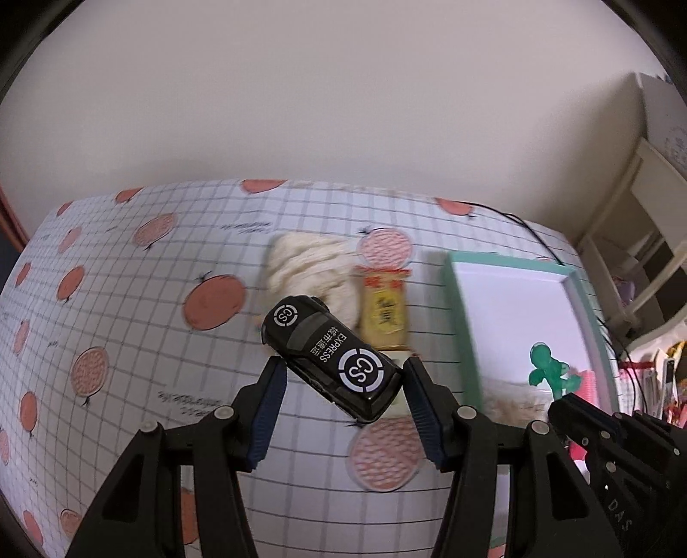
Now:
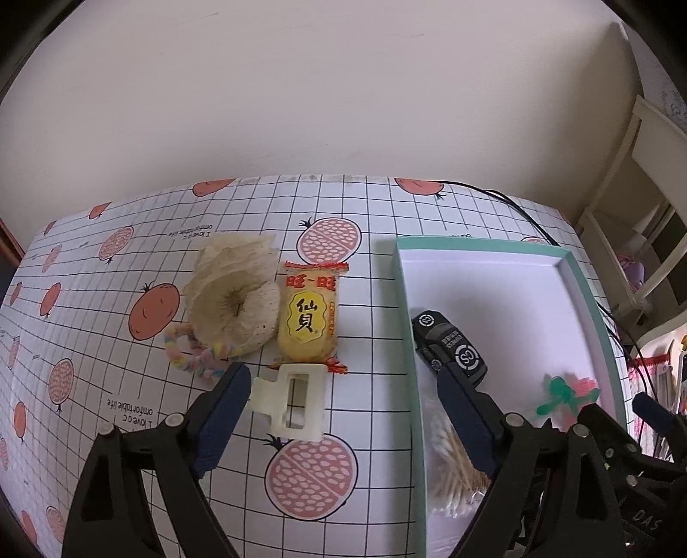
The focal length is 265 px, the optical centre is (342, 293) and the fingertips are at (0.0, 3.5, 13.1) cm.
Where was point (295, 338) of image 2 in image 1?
[379, 330]
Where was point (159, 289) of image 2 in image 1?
[219, 280]
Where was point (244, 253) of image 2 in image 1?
[330, 253]
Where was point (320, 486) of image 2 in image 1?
[397, 459]
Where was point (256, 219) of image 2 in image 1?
[315, 222]
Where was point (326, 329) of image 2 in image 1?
[403, 323]
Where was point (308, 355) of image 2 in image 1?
[392, 344]
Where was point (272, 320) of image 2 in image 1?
[354, 314]
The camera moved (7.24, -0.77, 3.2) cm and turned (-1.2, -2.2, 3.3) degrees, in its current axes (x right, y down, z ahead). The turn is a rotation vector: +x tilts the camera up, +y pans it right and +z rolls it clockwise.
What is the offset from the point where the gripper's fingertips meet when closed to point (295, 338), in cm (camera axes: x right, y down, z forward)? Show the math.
Match in image 1: (379, 330)
Lens distortion: small
Corrected for the turn = (379, 330) rotated by (1.2, 2.2, -3.3) degrees = (391, 322)
Parallax in x = 391 − 295 = 96 px
Pixels from centre = 391 − 342 = 49 px
Depth = (focal length × move right − pixels from centre × move ahead) ÷ parallax = (265 × 7.24 − 49 × 3.2) ÷ 96 = (1918.6 − 156.8) ÷ 96 = 1761.8 ÷ 96 = 18.4 cm
Right of the camera = (x − centre x) × depth ÷ focal length = (295 − 342) × 18.4 ÷ 265 = -3.3 cm
Down from the camera = (y − centre y) × depth ÷ focal length = (338 − 293) × 18.4 ÷ 265 = 3.1 cm
Offset = (right, down, depth) − fingertips = (-3.3, 3.1, 18.4) − (0.0, 3.5, 13.1) = (-3.3, -0.4, 5.3) cm
Between the fingers? no
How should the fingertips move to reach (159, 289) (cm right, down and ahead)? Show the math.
Match in image 1: (219, 280)
Lens distortion: too large to triangulate
Estimated depth ≈ 23.2 cm
Right of the camera ≈ -19.3 cm
Down from the camera ≈ -0.4 cm
Offset = (right, down, depth) − fingertips = (-19.3, -0.4, 23.2) − (0.0, 3.5, 13.1) = (-19.3, -3.9, 10.1) cm
Between the fingers? no
